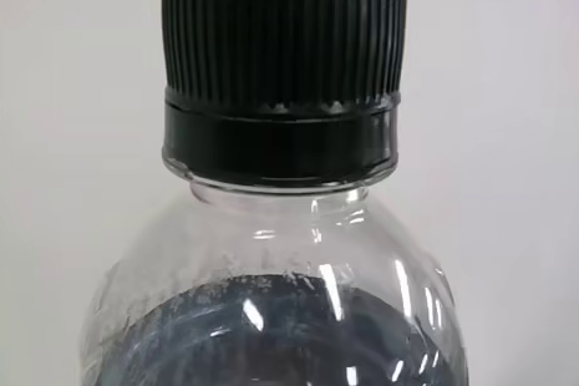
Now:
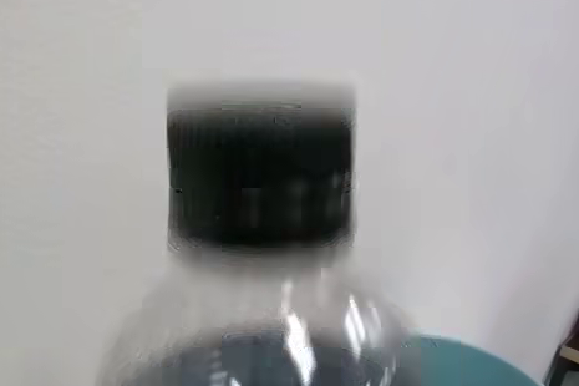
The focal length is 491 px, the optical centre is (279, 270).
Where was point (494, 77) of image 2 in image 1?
[519, 181]
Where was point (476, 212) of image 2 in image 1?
[493, 288]
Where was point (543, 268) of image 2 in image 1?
[546, 349]
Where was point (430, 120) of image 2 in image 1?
[465, 207]
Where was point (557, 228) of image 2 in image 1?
[561, 315]
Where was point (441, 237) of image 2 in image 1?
[462, 304]
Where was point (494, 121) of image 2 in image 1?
[516, 215]
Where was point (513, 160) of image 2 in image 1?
[528, 249]
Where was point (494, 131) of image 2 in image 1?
[515, 223]
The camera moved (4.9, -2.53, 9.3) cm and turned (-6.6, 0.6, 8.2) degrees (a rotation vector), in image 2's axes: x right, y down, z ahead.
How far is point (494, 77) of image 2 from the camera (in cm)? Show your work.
Match in image 1: (519, 181)
Lens distortion: small
With the camera's turn undone = (519, 181) rotated by (6.6, -0.6, -8.2) degrees = (501, 87)
Shift in y = 87 - 77 = 10 px
Pixels from centre = 87 - 270 = -183 px
Depth = (focal length * move down - pixels from centre * move ahead) / shift = (491 * (-2.53) - (-183) * 9.3) / 10 = (-1242.23 - (-1701.9)) / 10 = 459.67 / 10 = 46.0 cm
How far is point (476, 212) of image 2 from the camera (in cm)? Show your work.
Match in image 1: (493, 288)
Lens distortion: small
With the camera's turn undone = (493, 288) rotated by (6.6, -0.6, -8.2) degrees = (485, 201)
Shift in y = 201 - 212 = -11 px
Pixels from centre = 201 - 270 = -69 px
Depth = (focal length * move down - pixels from centre * move ahead) / shift = (491 * (-2.53) - (-69) * 9.3) / (-11) = (-1242.23 - (-641.7)) / (-11) = -600.53 / (-11) = 54.6 cm
